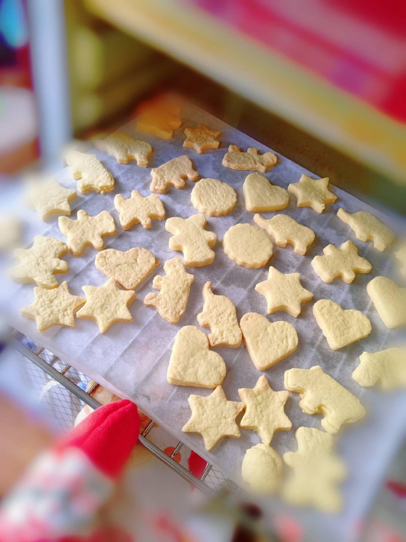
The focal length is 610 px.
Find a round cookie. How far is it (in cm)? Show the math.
Location: (247, 245)
Opposite edges: (224, 233), (270, 257)
Size in the image = sqrt((270 - 224)^2 + (257 - 233)^2) = 52 px
True size: about 4.3 cm
Distance = focal length * true size / size in the image = 610 * 4.3 / 52 = 50.4 cm
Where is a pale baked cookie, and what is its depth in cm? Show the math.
Location: (323, 397)
Opposite edges: (285, 370), (356, 421)
Size in the image = sqrt((356 - 285)^2 + (421 - 370)^2) = 87 px
True size: about 6.3 cm
Distance = focal length * true size / size in the image = 610 * 6.3 / 87 = 44.2 cm
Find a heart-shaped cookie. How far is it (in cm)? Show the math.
Location: (194, 361)
Opposite edges: (178, 331), (209, 387)
Size in the image = sqrt((209 - 178)^2 + (387 - 331)^2) = 64 px
True size: about 4.6 cm
Distance = focal length * true size / size in the image = 610 * 4.6 / 64 = 43.8 cm
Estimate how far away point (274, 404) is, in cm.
43.6
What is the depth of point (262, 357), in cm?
45.3
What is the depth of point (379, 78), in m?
0.232
